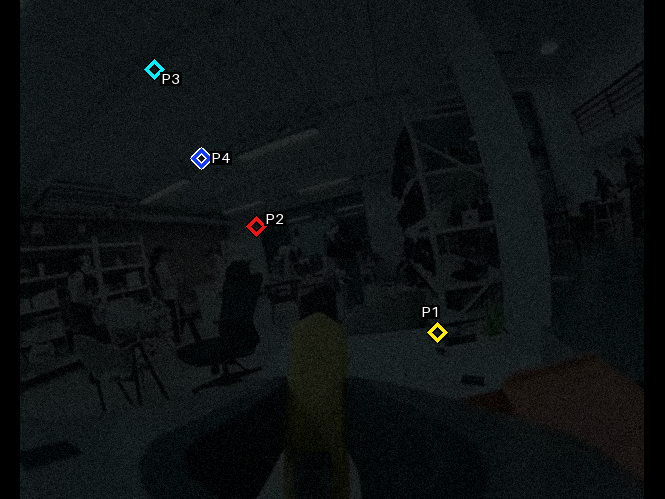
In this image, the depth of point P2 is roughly 5.04 m.
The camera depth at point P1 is 0.61 m.
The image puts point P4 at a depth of 3.68 m.
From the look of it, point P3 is 1.48 m from the camera.
